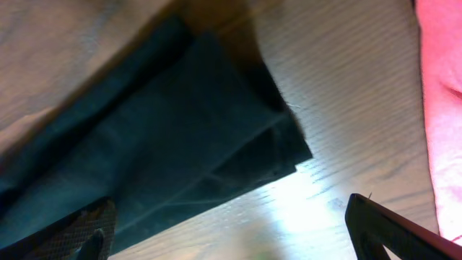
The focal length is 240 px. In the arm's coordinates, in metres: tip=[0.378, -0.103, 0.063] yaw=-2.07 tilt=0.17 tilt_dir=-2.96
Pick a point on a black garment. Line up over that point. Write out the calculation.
Black garment: pixel (177, 136)
Spot straight below the gripper: (217, 121)
Error right in the image ≈ -0.026 m
Error up in the image ≈ 0.000 m
Image right, in the arm's axes = (cos(yaw), sin(yaw)) = (cos(-2.07), sin(-2.07)) = (-0.479, -0.878)
Image up, in the arm's axes = (-sin(yaw), cos(yaw)) = (0.878, -0.479)
Move = error right · image right + error up · image up = -0.026 · (-0.479, -0.878) + 0.000 · (0.878, -0.479) = (0.012, 0.023) m
New position = tip + move = (0.378, -0.103) + (0.012, 0.023) = (0.390, -0.080) m
Distance to move = √(0.012² + 0.023²) = 0.026 m
Already lined up (within 0.02 m)? 0.026 ≥ 0.02, so no
